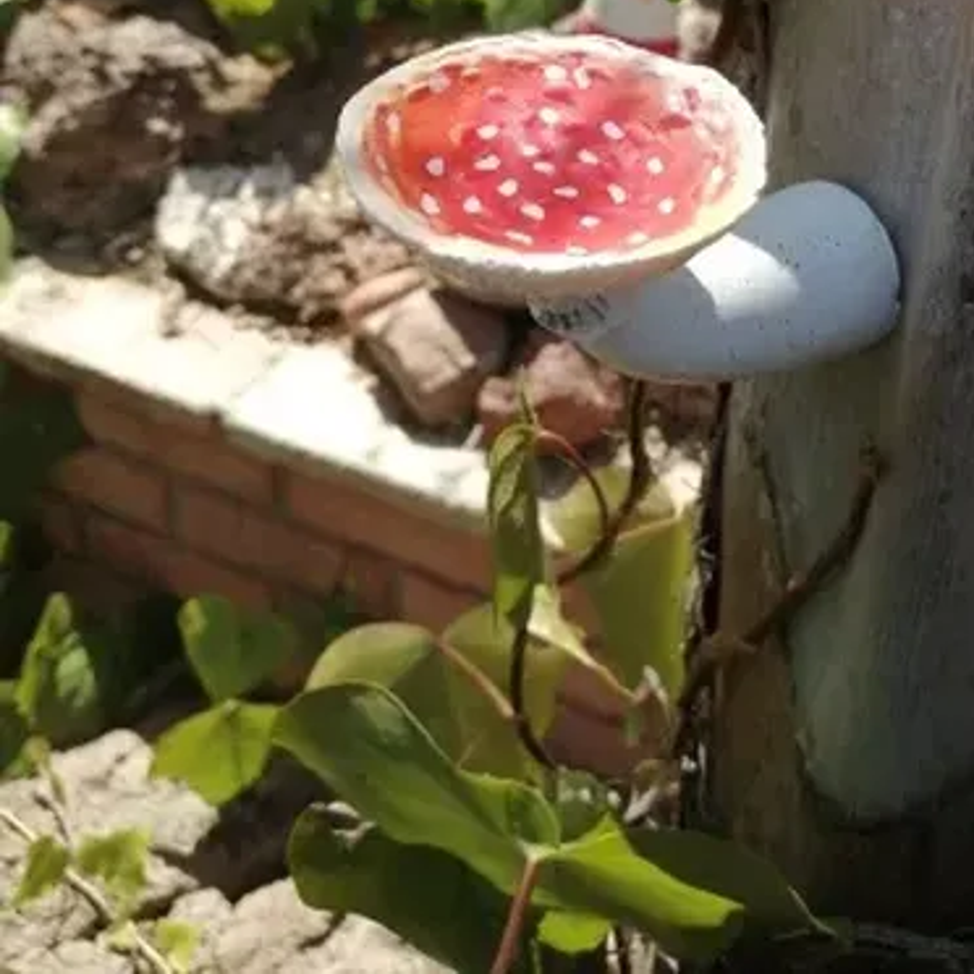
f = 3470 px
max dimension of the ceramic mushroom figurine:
14.0 centimetres
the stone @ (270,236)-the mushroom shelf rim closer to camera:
the mushroom shelf rim
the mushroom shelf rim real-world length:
9.8 centimetres
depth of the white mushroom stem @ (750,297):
83.4 centimetres
